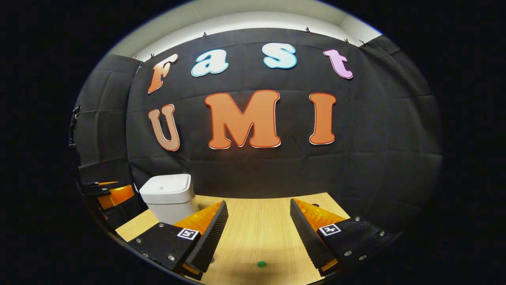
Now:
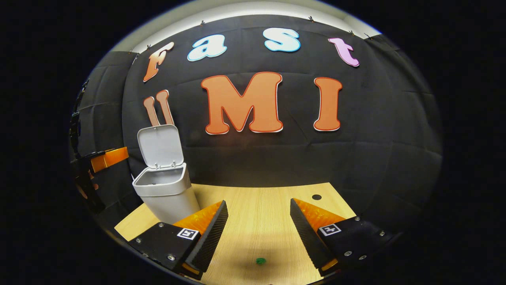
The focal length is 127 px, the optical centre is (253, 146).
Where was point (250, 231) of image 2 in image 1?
[251, 238]
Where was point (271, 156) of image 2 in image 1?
[270, 169]
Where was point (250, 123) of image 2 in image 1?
[251, 139]
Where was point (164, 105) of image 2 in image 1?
[169, 119]
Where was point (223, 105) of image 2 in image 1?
[225, 121]
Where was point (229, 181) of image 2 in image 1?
[230, 192]
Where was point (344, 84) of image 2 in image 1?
[337, 98]
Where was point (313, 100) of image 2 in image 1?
[308, 116]
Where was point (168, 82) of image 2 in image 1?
[173, 96]
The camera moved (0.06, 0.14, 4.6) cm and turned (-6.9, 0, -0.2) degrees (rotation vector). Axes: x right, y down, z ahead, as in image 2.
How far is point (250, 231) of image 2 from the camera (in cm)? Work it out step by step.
Same point in image 1: (251, 238)
Lens distortion: too large to triangulate
Depth ≈ 37.5 cm
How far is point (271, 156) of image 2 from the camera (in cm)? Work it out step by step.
Same point in image 1: (270, 169)
Lens distortion: small
Corrected for the turn = (270, 169) rotated by (6.9, 0, 0.2) degrees = (270, 154)
Shift in y = 154 − 156 = -2 px, too small to triangulate
Depth ≈ 63.6 cm
